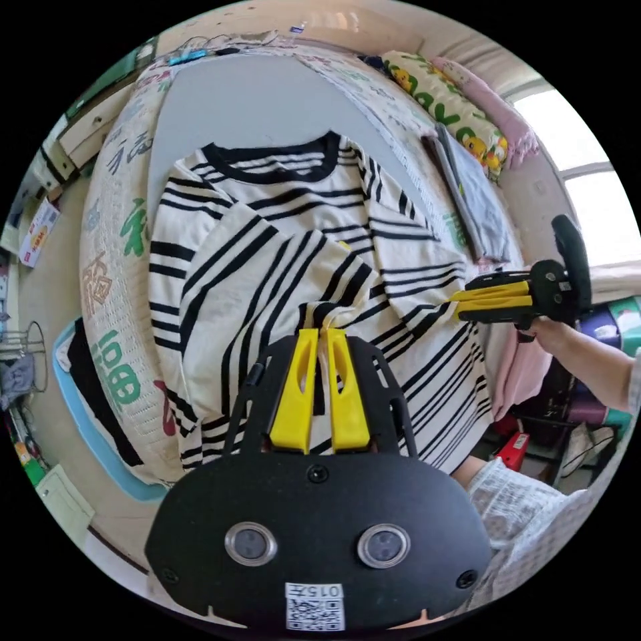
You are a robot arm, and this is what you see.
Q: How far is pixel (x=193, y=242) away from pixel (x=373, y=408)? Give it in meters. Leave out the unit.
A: 0.200
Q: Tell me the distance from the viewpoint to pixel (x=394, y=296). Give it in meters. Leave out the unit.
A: 0.232
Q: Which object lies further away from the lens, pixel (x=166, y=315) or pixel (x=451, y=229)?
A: pixel (x=451, y=229)
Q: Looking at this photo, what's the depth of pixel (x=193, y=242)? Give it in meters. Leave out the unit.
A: 0.144
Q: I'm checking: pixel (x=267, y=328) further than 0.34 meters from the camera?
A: nope
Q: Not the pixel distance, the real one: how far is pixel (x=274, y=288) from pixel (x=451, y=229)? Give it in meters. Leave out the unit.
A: 0.410
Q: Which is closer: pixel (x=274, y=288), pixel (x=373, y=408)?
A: pixel (x=373, y=408)
